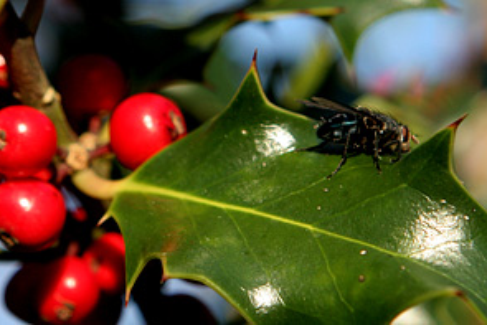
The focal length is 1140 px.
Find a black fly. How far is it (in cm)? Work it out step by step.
Position in the image: (359, 132)
Edges: (302, 103), (416, 142)
Span in the image = √((416 - 302)² + (142 - 103)²) = 120 px
Real span ≈ 1.1 cm
Distance = focal length × real span / span in the image = 1140 × 1.1 / 120 = 10.4 cm
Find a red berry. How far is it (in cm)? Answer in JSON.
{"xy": [25, 215], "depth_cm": 10.5}
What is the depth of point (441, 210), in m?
0.099
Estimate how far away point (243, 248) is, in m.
0.101
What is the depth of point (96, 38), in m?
0.129
